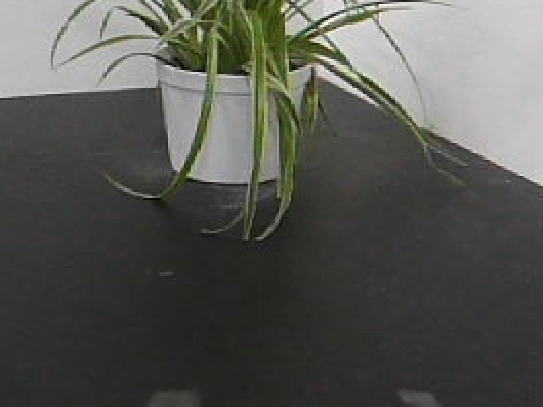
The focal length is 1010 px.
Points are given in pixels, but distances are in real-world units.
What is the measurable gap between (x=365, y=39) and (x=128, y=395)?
0.89m

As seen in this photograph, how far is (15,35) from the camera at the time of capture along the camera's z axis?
1.40 meters

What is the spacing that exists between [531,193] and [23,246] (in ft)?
1.86

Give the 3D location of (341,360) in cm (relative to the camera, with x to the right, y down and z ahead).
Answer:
(5.3, 12.1, 77.1)

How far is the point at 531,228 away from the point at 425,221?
0.11 m

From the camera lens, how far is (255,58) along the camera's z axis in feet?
3.41

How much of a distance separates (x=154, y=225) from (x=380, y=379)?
34.9 cm

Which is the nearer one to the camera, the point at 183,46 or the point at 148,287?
the point at 148,287

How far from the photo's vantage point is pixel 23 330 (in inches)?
31.58

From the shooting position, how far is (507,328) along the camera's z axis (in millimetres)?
831

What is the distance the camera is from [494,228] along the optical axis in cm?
104.5

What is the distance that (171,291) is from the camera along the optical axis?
34.37 inches

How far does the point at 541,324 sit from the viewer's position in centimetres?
84.1

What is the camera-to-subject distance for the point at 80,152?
1228 millimetres

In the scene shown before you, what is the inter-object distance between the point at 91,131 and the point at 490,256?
56.9cm

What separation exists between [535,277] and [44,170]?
562 millimetres

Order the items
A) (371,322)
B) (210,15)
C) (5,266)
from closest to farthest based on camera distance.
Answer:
(371,322) → (5,266) → (210,15)

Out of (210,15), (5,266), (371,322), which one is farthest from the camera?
(210,15)

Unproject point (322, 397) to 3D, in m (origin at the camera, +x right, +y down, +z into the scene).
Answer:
(0.037, 0.140, 0.720)

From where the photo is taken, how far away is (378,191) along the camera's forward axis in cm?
113.7

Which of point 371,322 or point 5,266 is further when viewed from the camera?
point 5,266

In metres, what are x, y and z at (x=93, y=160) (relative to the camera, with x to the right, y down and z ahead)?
(-0.210, -0.050, 1.196)

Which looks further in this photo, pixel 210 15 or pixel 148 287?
pixel 210 15
